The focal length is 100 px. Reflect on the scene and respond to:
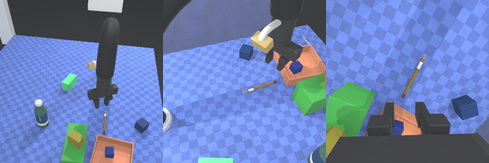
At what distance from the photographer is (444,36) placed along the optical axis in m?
0.263

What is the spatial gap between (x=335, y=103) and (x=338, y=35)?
16.2 cm

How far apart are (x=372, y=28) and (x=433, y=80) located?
7.96 inches

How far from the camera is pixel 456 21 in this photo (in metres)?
0.255

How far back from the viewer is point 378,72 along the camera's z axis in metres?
0.275

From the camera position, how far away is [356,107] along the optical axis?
0.204 metres

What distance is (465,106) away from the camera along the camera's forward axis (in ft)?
0.915

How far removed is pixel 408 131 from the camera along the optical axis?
341 millimetres

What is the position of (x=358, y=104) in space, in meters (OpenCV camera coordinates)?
(-0.102, 0.049, 0.210)

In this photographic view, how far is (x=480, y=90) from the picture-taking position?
319 millimetres

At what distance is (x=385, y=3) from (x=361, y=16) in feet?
0.200

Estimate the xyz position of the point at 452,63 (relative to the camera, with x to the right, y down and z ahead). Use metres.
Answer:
(0.118, -0.048, 0.286)

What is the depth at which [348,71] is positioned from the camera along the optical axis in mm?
266

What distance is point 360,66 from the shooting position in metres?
0.266

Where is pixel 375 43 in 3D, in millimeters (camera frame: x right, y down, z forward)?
(-80, -92, 252)

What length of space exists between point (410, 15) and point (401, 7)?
25 mm
